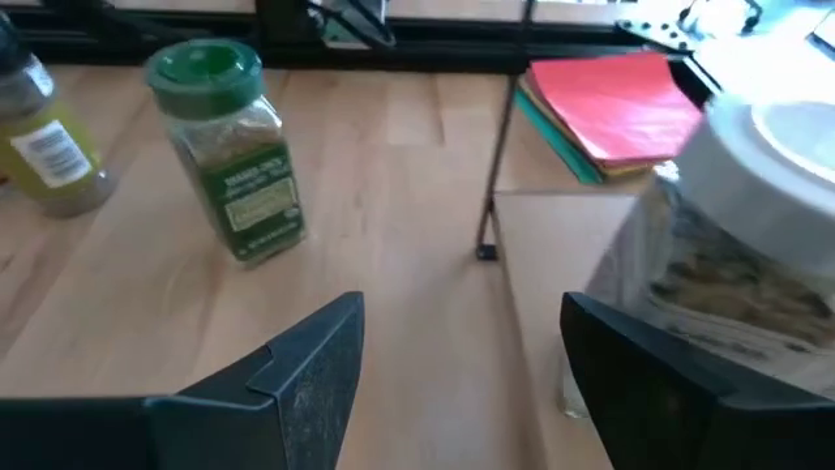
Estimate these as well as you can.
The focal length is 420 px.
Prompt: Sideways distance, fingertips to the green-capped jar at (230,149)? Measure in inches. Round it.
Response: left 4

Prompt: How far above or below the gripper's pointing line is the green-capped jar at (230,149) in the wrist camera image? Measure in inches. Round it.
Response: up 1

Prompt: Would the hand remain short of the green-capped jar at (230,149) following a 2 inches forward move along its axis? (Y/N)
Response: Y

